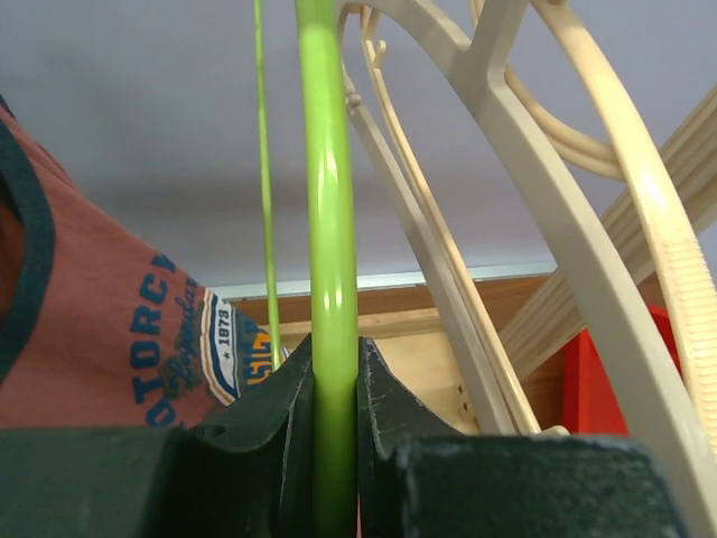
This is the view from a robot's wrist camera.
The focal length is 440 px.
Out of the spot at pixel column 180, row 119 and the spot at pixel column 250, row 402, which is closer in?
The spot at pixel column 250, row 402.
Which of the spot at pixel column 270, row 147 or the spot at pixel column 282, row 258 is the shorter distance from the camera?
The spot at pixel column 270, row 147.
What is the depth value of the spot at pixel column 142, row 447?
3.3 cm.
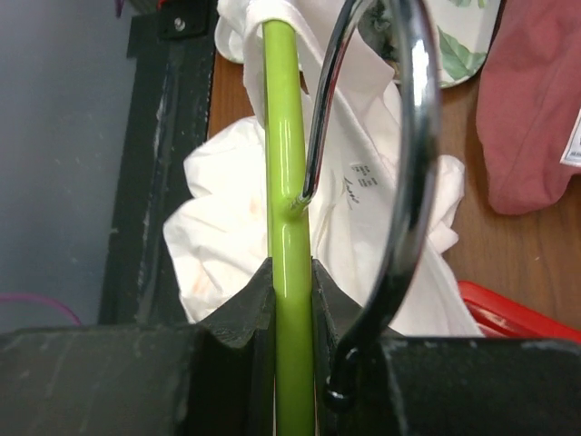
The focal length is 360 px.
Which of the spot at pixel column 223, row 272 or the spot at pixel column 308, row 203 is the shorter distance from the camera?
The spot at pixel column 308, row 203.
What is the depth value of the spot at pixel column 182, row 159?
42.2 cm.
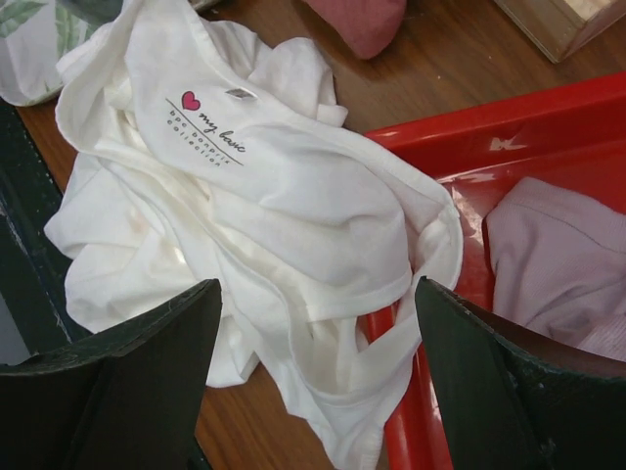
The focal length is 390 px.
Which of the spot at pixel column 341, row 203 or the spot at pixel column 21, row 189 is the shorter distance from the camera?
The spot at pixel column 341, row 203.
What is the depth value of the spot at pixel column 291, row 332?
23.3 cm.
